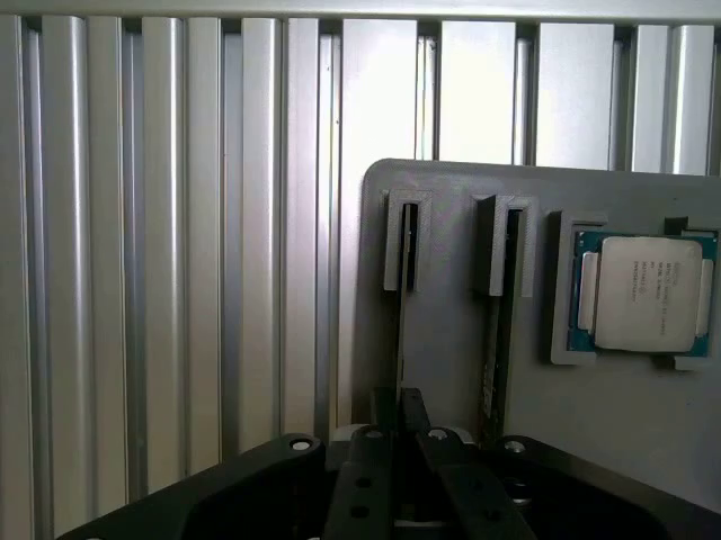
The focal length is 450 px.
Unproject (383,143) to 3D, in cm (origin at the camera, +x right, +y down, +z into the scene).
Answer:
(1.0, -5.3, 17.9)

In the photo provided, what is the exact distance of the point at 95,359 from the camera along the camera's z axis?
0.601 feet

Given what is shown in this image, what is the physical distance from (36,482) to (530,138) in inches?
9.91

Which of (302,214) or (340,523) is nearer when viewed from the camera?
(340,523)

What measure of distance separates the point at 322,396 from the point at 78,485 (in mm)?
110

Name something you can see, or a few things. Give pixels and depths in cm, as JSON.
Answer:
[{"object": "ram", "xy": [403, 293], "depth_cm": 15.5}, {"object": "grey holder", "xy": [451, 325], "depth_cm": 17.6}, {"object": "processor chip", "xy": [644, 293], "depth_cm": 16.1}]

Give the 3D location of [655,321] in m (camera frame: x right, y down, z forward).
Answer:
(0.109, 0.017, 0.162)

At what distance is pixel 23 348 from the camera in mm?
183

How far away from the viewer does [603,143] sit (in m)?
0.18

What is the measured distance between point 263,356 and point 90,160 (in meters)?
0.11

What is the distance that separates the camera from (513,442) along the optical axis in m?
0.10

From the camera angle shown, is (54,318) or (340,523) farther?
(54,318)

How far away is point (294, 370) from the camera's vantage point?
183 mm

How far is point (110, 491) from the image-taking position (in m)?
0.18

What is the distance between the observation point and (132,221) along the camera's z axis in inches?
7.17

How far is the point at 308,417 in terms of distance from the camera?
18.4 centimetres

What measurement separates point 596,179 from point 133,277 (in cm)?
19.2
